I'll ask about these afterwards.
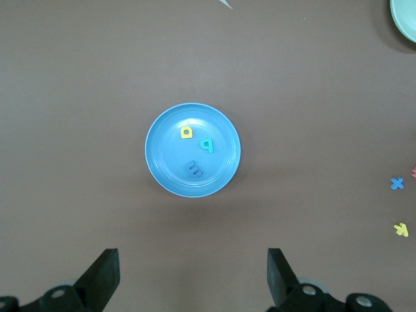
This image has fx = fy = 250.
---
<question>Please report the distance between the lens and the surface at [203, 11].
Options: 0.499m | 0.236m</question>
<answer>0.499m</answer>
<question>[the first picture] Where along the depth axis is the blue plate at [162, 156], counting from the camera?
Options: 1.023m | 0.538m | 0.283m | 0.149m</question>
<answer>0.538m</answer>
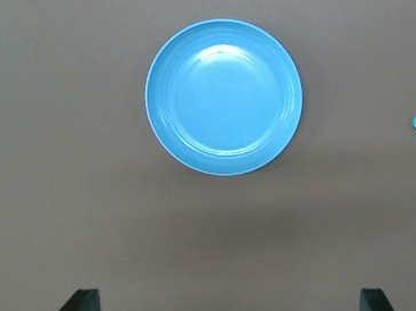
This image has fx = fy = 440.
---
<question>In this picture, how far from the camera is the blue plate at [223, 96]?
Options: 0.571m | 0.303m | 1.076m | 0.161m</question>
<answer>0.571m</answer>
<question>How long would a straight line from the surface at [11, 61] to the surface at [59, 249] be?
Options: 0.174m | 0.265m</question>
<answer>0.265m</answer>
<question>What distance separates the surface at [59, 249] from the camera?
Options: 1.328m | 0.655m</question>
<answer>0.655m</answer>
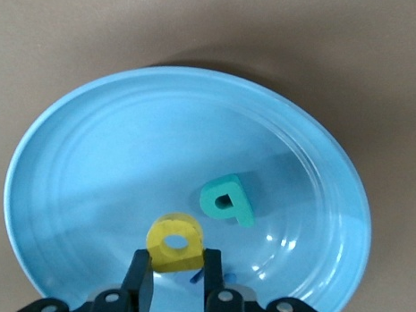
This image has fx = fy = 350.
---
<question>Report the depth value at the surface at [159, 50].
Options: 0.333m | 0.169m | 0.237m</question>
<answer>0.169m</answer>
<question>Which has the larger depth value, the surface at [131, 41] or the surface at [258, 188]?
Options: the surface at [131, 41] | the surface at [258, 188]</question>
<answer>the surface at [258, 188]</answer>
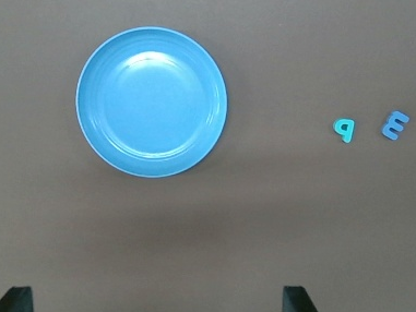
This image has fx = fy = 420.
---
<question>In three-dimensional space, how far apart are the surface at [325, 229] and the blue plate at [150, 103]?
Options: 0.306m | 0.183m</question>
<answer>0.306m</answer>
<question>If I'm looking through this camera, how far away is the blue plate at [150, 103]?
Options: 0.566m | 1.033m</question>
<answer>0.566m</answer>
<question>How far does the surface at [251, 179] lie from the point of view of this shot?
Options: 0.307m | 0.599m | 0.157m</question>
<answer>0.599m</answer>
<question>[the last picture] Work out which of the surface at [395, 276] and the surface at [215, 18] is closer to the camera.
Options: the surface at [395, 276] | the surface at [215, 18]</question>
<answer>the surface at [215, 18]</answer>
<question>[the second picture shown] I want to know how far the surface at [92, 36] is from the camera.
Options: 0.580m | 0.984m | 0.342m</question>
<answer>0.580m</answer>
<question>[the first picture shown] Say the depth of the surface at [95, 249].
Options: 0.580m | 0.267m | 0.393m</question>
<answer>0.580m</answer>
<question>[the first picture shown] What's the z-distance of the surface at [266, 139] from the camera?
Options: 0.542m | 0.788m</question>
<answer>0.542m</answer>
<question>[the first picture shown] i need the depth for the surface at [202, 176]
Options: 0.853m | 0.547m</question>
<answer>0.547m</answer>
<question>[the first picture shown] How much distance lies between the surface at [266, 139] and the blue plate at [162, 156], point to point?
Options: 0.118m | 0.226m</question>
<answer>0.226m</answer>
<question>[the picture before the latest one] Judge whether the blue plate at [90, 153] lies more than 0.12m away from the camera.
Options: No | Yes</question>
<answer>Yes</answer>
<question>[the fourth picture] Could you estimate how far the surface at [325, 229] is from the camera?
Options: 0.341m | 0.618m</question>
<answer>0.618m</answer>
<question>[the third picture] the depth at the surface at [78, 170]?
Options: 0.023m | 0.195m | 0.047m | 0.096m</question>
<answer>0.195m</answer>
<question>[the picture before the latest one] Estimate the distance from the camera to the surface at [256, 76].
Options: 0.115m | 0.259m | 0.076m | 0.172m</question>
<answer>0.172m</answer>
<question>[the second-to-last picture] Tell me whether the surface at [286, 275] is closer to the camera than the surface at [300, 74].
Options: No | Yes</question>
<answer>No</answer>
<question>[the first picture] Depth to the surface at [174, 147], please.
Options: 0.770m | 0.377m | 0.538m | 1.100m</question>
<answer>0.538m</answer>
